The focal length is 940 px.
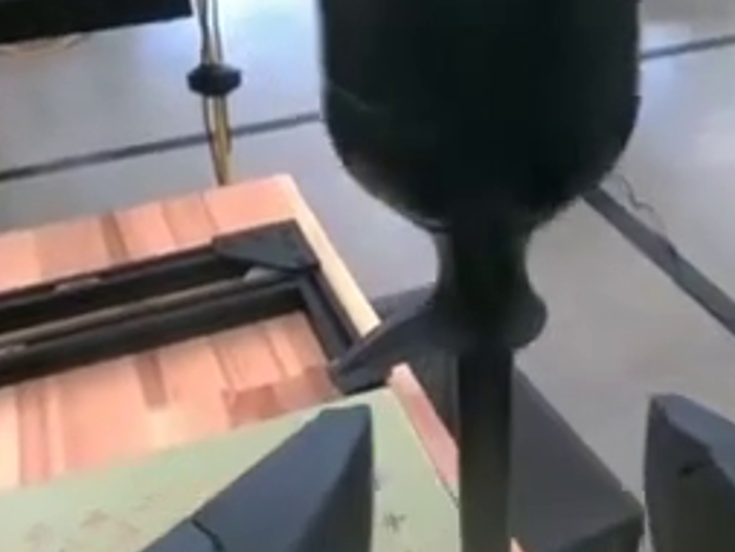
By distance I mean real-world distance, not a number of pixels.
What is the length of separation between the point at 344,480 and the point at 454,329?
20mm

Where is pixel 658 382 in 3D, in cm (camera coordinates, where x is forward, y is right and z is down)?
(174.3, 55.0, 20.0)

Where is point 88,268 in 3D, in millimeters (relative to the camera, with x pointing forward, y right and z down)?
(664, -192, -5)

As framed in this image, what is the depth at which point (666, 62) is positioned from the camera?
2.951 metres

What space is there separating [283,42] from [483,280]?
3.277m

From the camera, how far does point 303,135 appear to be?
266.6 centimetres

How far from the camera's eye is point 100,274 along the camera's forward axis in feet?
2.084

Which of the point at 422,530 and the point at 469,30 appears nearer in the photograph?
the point at 469,30

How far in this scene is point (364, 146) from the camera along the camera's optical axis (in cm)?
8.6

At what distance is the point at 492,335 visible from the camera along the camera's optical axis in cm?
9.3

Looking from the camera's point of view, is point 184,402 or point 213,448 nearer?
point 213,448

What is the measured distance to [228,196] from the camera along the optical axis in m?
0.741

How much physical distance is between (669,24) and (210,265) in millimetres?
2949

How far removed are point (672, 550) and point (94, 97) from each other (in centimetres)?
316.8

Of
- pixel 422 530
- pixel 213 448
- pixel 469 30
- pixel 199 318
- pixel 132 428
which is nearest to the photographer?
pixel 469 30

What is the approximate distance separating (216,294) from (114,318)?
6.4 centimetres

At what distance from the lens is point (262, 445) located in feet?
0.983

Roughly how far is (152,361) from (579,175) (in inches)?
20.66

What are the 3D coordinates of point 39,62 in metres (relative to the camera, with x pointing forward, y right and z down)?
(3.329, -1.133, -0.741)

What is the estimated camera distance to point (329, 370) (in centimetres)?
56.1

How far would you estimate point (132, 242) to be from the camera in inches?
27.14

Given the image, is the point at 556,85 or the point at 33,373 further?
the point at 33,373

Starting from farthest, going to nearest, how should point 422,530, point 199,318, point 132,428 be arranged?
point 199,318
point 132,428
point 422,530
